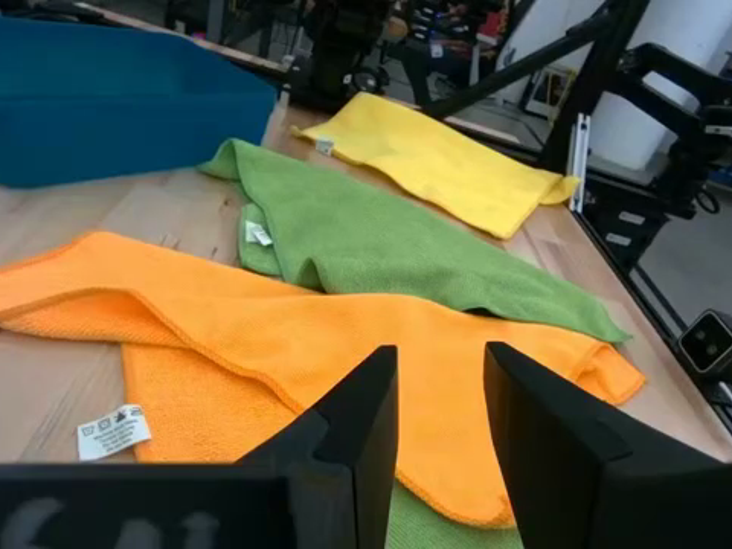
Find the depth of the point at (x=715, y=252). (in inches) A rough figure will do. 128
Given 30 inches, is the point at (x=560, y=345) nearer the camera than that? Yep
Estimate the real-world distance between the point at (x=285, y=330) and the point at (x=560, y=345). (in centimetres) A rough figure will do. 20
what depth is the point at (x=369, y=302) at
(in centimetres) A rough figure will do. 33
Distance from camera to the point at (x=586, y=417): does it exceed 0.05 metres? Yep
